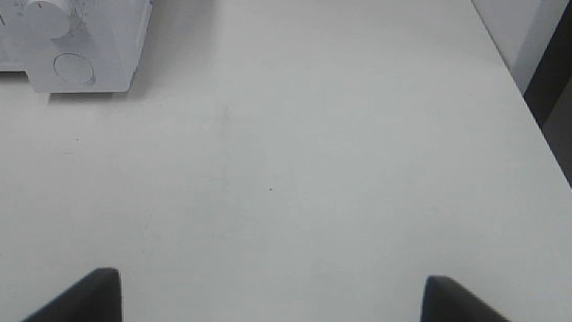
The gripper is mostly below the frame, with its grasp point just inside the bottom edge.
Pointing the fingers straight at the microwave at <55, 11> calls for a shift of 171 millimeters to the left and 42 millimeters up.
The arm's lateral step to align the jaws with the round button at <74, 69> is 178 millimeters to the left.
